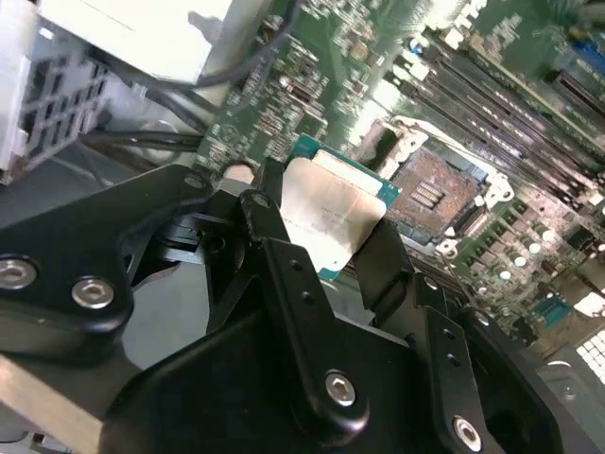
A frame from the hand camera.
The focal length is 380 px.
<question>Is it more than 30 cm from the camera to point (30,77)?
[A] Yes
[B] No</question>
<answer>B</answer>
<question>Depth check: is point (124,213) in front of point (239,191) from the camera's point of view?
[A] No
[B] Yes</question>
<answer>B</answer>
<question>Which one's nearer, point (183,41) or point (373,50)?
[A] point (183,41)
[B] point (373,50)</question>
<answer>A</answer>
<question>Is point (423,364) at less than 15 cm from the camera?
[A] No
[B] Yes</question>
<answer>B</answer>
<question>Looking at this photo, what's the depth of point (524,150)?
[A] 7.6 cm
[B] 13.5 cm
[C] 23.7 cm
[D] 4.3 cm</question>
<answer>C</answer>
